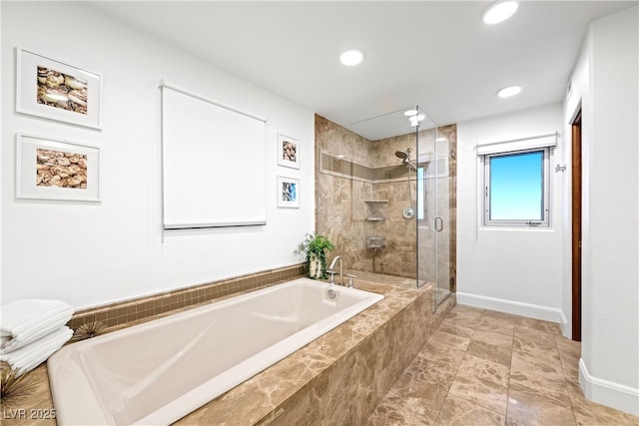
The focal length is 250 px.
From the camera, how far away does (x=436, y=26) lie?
62.5 inches

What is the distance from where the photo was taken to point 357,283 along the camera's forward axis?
252cm

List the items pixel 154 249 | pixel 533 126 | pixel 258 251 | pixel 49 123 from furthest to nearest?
1. pixel 533 126
2. pixel 258 251
3. pixel 154 249
4. pixel 49 123

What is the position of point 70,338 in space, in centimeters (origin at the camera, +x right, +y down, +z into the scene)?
(-126, 63, 128)

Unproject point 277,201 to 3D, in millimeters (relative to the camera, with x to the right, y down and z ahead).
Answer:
(-422, -119, 2521)

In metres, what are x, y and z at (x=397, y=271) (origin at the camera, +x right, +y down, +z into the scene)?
(0.90, 0.67, 2.90)

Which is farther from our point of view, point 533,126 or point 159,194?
point 533,126

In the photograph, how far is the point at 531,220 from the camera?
292 cm

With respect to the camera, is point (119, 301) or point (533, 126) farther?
point (533, 126)

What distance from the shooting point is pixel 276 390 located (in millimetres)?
978

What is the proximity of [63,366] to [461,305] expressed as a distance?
3727 millimetres

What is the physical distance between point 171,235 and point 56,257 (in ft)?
1.84

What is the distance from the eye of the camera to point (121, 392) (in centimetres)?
126

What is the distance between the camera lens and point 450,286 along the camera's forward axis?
336cm

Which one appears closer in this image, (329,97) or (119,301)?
(119,301)

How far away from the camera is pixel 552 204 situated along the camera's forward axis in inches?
109

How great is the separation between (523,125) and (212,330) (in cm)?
372

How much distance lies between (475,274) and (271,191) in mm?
2760

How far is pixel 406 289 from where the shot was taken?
7.70ft

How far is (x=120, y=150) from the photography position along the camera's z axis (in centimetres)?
154

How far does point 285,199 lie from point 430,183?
5.56 ft

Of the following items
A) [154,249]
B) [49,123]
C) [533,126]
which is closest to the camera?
[49,123]

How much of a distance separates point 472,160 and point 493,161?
236 millimetres
